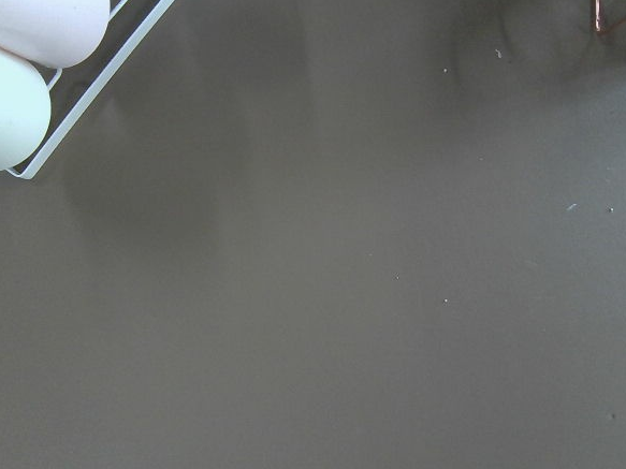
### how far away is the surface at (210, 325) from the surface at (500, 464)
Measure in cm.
Straight line: 25.0 cm.

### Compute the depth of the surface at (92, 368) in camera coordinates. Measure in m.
The surface at (92, 368) sits about 0.379 m away.

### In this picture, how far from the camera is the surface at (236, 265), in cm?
Approximately 38.7 cm.

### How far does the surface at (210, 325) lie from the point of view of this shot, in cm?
It's 38.5 cm away.

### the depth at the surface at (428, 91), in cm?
40.0 cm from the camera.

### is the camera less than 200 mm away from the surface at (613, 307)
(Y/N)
N

